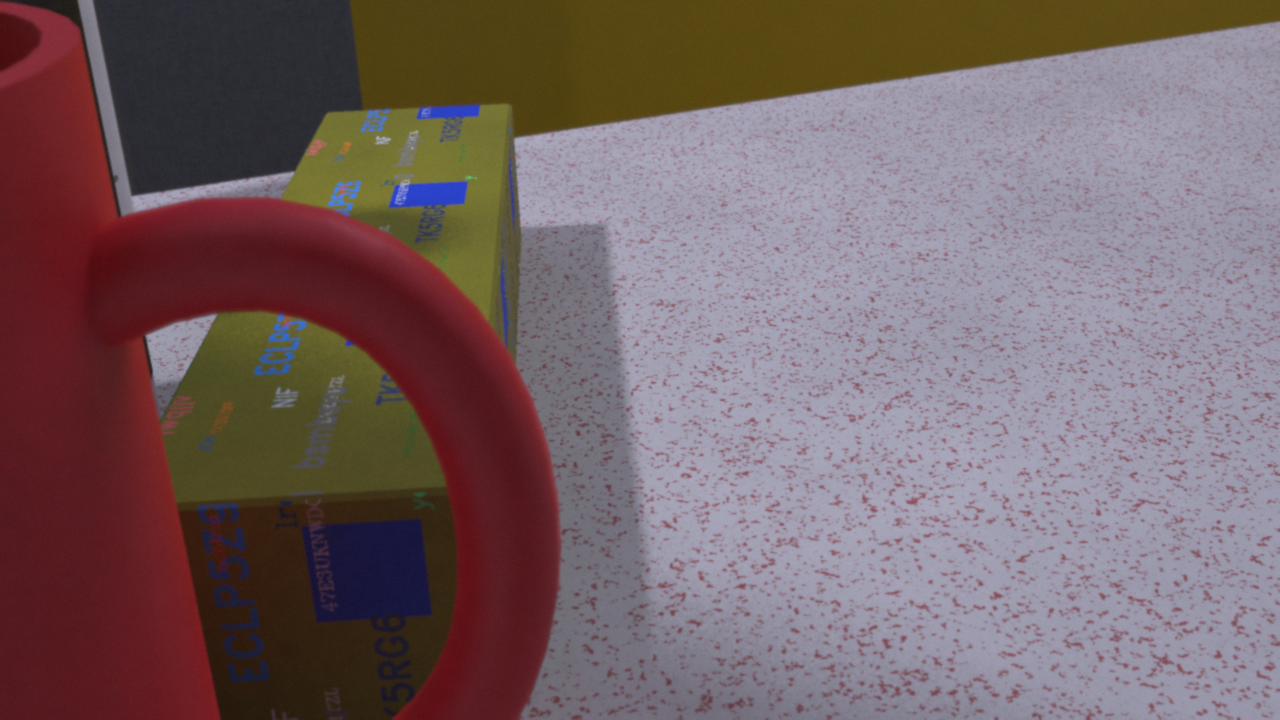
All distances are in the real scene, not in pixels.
**Question:** How much distance lies between point (146, 630) and point (373, 377), point to point?
**Answer:** 8.4 cm

**Question:** Is point (146, 630) farther from the camera than point (288, 705), or is it the other way around?
**Answer:** point (288, 705)

**Question:** Is point (478, 337) more than 5 cm from where the picture was taken?
**Answer:** yes

